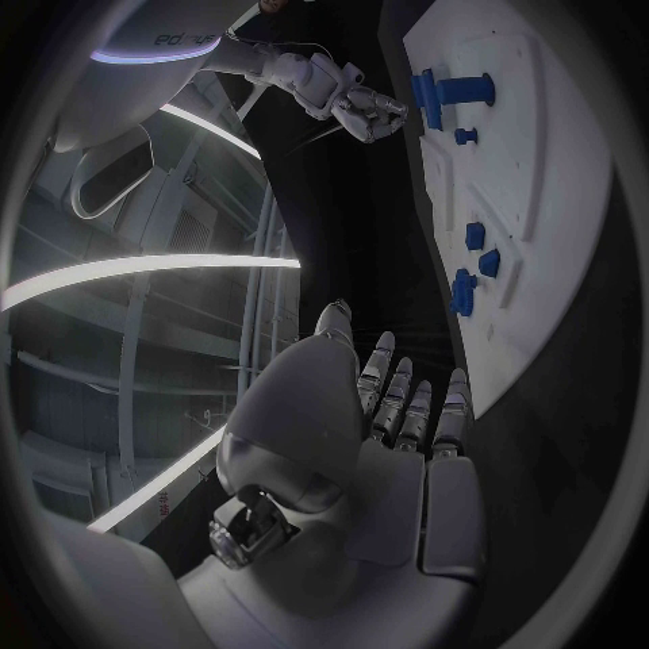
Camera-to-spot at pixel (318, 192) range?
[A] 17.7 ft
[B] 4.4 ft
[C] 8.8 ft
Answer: B
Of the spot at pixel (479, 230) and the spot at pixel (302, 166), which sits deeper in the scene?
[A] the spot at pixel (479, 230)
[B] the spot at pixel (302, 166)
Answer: B
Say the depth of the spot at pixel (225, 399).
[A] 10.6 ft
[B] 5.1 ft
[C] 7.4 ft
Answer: C
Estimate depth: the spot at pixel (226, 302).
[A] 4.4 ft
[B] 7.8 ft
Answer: B
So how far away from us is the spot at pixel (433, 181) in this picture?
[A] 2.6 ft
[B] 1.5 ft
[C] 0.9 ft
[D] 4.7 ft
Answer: C
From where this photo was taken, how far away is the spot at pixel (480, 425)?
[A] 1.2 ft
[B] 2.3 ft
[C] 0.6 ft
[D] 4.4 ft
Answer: C
